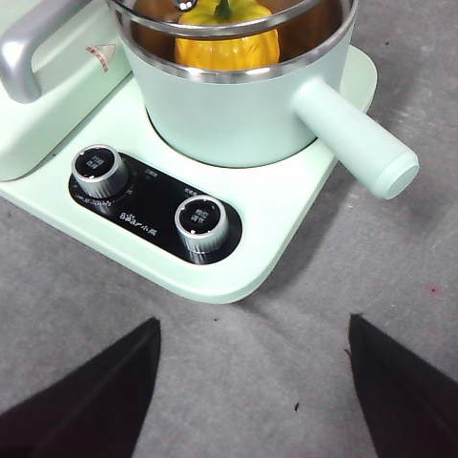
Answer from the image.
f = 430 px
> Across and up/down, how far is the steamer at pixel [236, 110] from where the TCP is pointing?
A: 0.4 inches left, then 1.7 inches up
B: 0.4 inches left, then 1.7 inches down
A
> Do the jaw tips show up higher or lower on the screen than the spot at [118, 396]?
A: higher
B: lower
A
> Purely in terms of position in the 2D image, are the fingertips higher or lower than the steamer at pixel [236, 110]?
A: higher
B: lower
B
